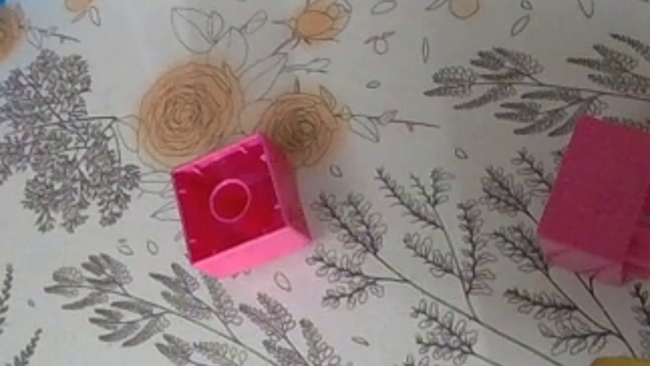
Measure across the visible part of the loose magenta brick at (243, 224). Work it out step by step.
True size ≈ 3.6 cm
Edge pixels: (221, 149), (256, 267)
Size in the image = √((256 − 221)² + (267 − 149)²) = 123 px
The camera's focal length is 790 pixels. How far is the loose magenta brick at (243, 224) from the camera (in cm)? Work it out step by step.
Depth = focal length × true size ÷ size in the image = 790 × 3.6 ÷ 123 = 23.1 cm
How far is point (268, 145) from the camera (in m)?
0.229
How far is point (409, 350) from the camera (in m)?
0.212
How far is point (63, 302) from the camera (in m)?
0.264
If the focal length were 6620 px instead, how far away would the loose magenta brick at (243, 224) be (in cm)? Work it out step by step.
Depth = focal length × true size ÷ size in the image = 6620 × 3.6 ÷ 123 = 193.8 cm
